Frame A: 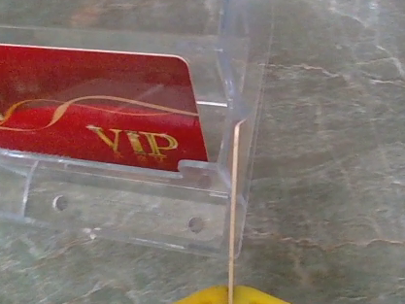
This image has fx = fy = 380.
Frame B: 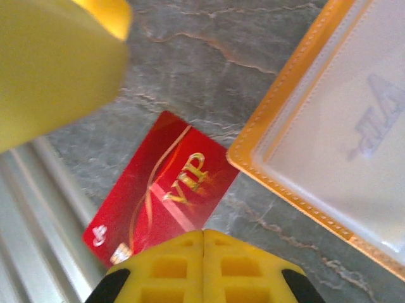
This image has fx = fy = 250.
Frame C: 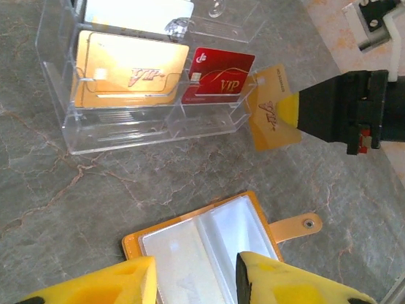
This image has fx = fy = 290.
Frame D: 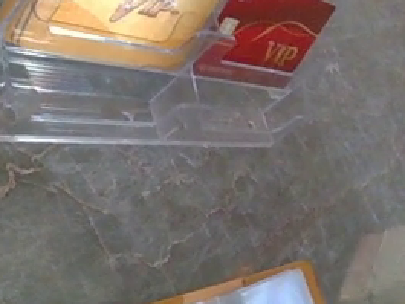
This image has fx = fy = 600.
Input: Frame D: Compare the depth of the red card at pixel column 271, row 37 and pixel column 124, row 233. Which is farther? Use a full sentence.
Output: Of the red card at pixel column 271, row 37 and pixel column 124, row 233, the one sitting further away is the red card at pixel column 271, row 37.
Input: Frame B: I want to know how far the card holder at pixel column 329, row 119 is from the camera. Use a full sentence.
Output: The image puts the card holder at pixel column 329, row 119 at a depth of 3.7 inches.
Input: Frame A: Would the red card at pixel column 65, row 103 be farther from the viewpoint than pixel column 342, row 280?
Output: No
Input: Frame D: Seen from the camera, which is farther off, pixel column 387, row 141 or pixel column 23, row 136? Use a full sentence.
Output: Seen from the camera, of pixel column 387, row 141 and pixel column 23, row 136 the further one is pixel column 387, row 141.
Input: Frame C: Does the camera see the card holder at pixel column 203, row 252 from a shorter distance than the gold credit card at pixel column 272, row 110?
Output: Yes
